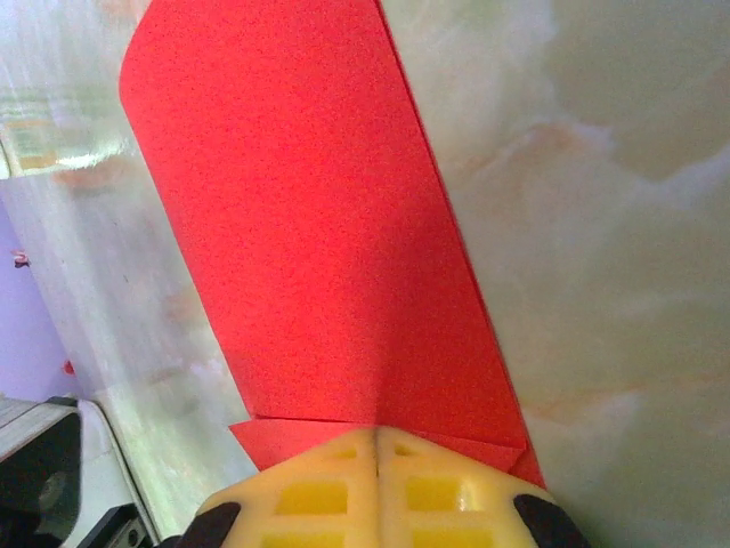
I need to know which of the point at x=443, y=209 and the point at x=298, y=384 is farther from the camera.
Farther: the point at x=298, y=384
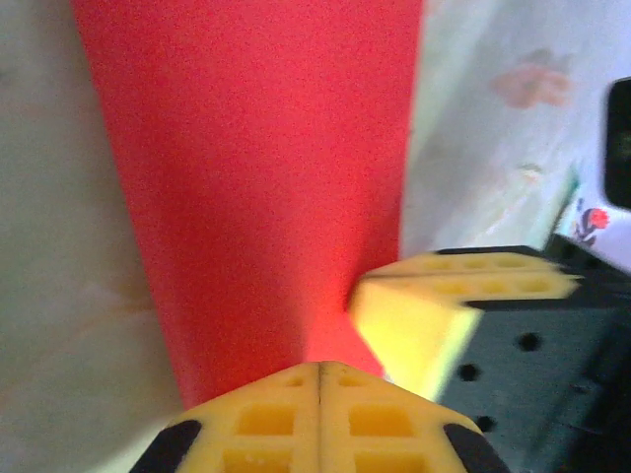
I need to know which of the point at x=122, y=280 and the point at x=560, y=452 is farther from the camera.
Farther: the point at x=560, y=452
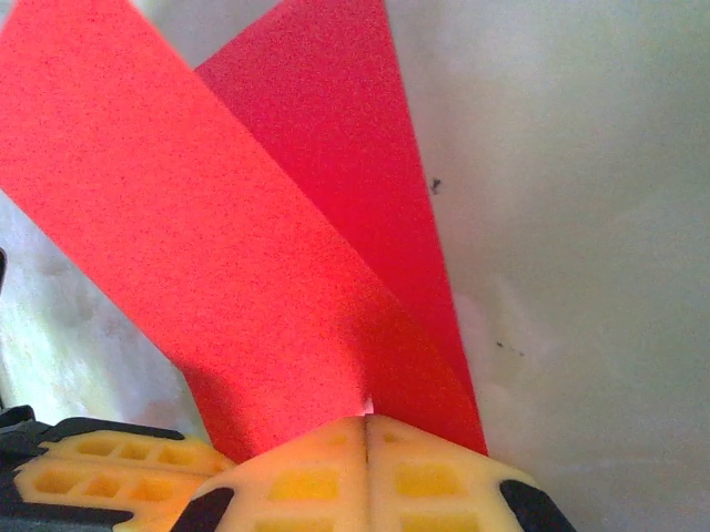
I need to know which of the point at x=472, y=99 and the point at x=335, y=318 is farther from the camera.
Farther: the point at x=335, y=318
